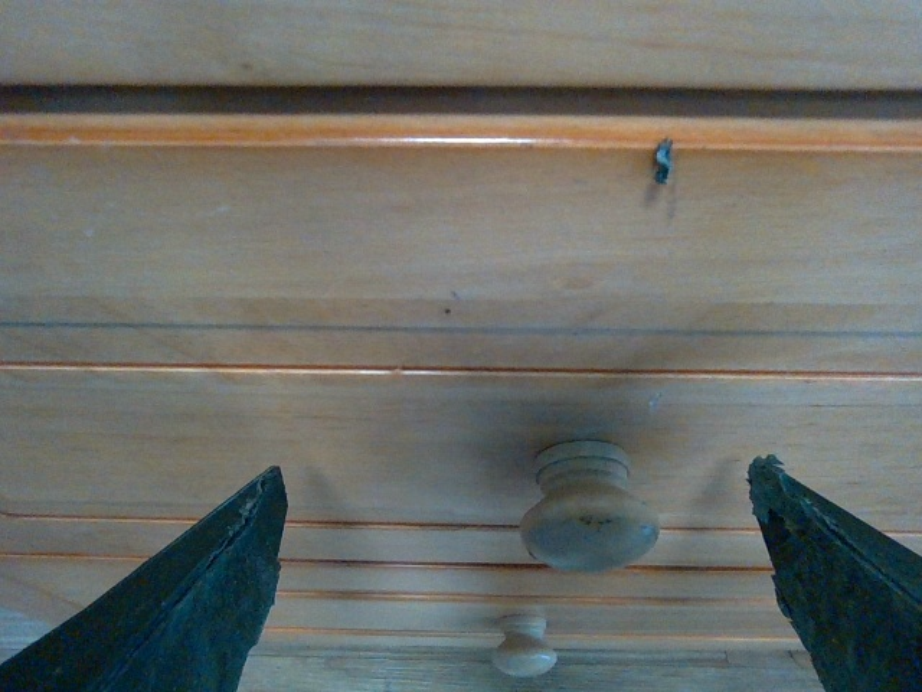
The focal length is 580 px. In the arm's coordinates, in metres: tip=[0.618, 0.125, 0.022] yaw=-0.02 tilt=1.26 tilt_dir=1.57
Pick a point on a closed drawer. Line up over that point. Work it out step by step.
Closed drawer: pixel (434, 260)
Going straight down, the gripper lands at: (507, 481)
Offset right in the image ≈ -0.009 m
Offset up in the image ≈ 0.004 m
Image right, in the arm's axes = (cos(yaw), sin(yaw)) = (cos(-0.02), sin(-0.02)) = (1.000, -0.020)
Image up, in the arm's axes = (-sin(yaw), cos(yaw)) = (0.020, 1.000)
Move = offset right * image right + offset up * image up = -0.009 * (1.000, -0.020) + 0.004 * (0.020, 1.000) = (-0.009, 0.004) m
New position = tip + move = (0.618, 0.125) + (-0.009, 0.004) = (0.609, 0.129) m
Distance to move = sqrt((-0.009)^2 + 0.004^2) = 0.010 m
Lined up before the move (within 0.02 m)? 0.010 < 0.02, so yes
